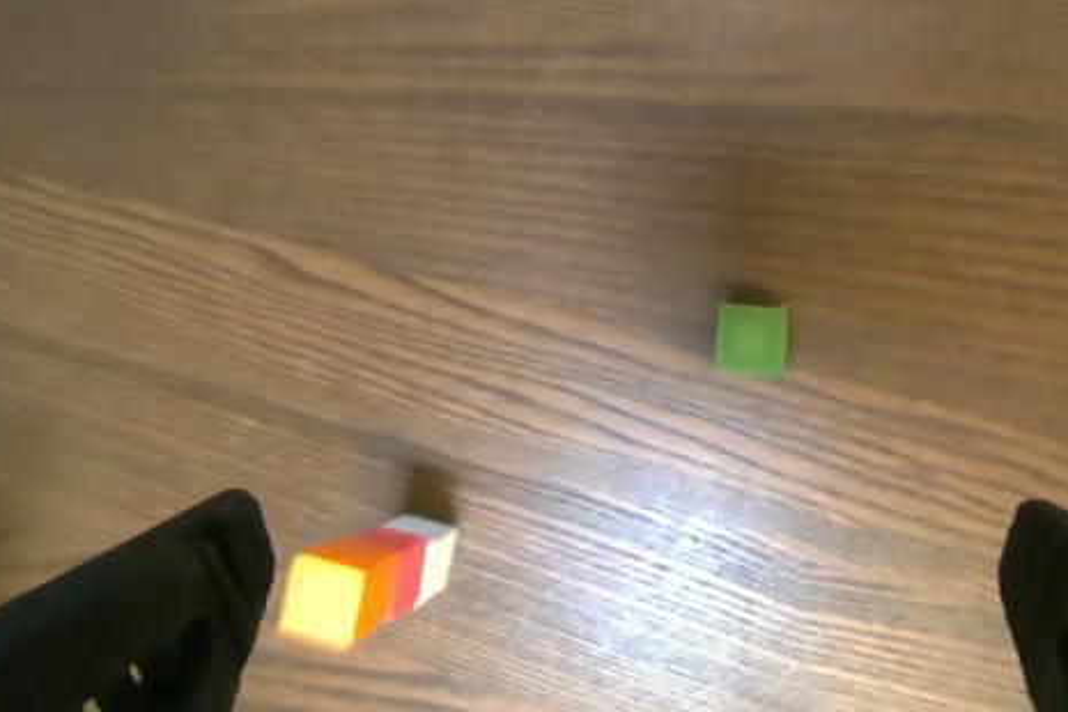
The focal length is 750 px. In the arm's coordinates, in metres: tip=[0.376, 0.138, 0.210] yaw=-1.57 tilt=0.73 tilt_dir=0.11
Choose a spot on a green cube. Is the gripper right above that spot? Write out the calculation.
Green cube: at (754, 336)
Going straight down, the gripper lands at: (726, 438)
Error right in the picture ≈ 0.013 m
Error up in the picture ≈ 0.041 m
Picture right, in the arm's axes = (cos(yaw), sin(yaw)) = (cos(-1.57), sin(-1.57)) = (0.001, -1.000)
Picture up, in the arm's axes = (-sin(yaw), cos(yaw)) = (1.000, 0.001)
Move = error right * picture right + error up * picture up = 0.013 * (0.001, -1.000) + 0.041 * (1.000, 0.001) = (0.041, -0.013) m
Target = tip + move = (0.376, 0.138) + (0.041, -0.013) = (0.417, 0.125) m
Length of the move = sqrt(0.041^2 + (-0.013)^2) = 0.043 m
Lined up (within 0.02 m)? 0.043 >= 0.02, so no
